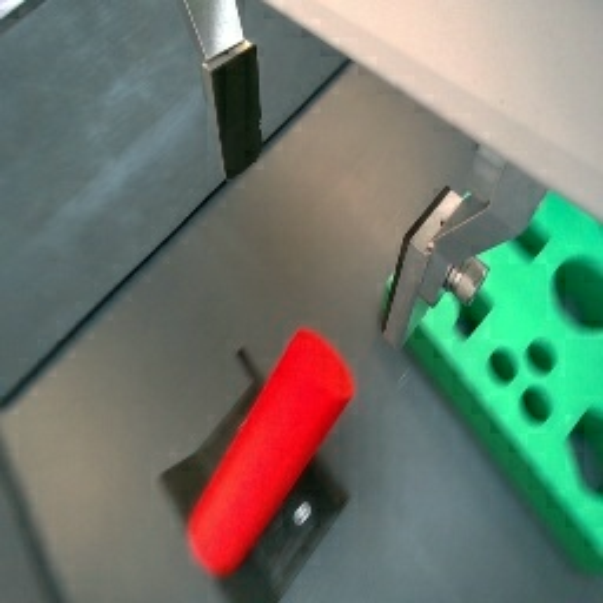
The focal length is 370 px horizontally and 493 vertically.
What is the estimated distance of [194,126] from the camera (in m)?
0.416

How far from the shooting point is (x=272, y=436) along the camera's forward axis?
0.240 meters

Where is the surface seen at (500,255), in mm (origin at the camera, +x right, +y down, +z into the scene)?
(186, -31, 331)

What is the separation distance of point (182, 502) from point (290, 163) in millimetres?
301

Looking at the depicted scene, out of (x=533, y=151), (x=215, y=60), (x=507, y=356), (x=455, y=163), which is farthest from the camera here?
(x=455, y=163)

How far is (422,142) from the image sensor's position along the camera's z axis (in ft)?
1.439

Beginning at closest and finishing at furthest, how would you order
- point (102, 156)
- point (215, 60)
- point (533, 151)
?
point (533, 151) < point (215, 60) < point (102, 156)

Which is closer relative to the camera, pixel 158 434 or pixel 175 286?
pixel 158 434

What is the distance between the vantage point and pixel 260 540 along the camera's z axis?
31.2cm

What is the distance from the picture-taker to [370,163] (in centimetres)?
43.5

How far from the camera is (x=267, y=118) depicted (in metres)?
0.449

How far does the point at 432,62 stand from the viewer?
7.3 cm

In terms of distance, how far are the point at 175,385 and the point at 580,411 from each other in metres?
0.354

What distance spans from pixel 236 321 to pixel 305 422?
0.565 feet

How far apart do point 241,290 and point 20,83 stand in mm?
259

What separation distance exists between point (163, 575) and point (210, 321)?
18.0 cm

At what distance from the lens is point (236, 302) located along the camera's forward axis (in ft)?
1.290

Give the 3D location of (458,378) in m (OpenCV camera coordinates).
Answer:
(0.138, 0.049, 0.308)

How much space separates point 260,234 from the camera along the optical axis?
1.369 feet

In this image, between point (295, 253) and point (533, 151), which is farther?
point (295, 253)

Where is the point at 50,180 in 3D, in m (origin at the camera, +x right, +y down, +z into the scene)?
(-0.247, -0.092, 0.369)

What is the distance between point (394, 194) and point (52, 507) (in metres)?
0.423

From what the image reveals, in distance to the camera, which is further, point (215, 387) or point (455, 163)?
point (455, 163)
